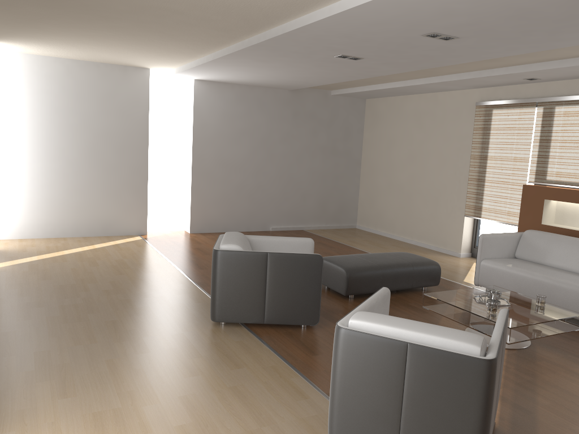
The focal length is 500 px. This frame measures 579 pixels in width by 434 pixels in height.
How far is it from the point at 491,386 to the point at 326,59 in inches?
169

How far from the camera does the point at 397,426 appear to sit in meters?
2.36

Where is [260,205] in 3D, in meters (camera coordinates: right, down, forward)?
(-0.51, -0.20, 8.91)

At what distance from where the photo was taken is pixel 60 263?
5.95 metres

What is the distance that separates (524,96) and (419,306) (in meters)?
3.43

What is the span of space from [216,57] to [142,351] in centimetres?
370

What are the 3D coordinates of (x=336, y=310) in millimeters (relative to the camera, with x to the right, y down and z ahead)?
(450, 892, 4780)

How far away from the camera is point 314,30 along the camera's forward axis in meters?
4.28

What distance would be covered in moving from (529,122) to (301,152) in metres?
3.91

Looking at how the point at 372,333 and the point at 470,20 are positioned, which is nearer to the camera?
the point at 372,333

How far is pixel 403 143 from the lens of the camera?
28.6ft

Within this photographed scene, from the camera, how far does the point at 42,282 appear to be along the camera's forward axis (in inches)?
202

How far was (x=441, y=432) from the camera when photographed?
2262mm

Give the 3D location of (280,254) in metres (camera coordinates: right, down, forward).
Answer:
(-0.07, 0.30, 4.09)

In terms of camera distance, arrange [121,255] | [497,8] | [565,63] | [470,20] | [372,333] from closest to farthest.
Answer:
[372,333]
[497,8]
[470,20]
[565,63]
[121,255]

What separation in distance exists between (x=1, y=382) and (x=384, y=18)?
3.58 meters

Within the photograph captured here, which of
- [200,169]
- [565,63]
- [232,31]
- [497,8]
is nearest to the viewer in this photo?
[497,8]

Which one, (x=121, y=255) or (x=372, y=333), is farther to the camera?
(x=121, y=255)

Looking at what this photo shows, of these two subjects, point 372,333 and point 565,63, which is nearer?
point 372,333

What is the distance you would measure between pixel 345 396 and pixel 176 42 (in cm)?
442

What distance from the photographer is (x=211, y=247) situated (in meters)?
7.36

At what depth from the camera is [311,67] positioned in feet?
20.4

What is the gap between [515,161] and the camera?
673cm
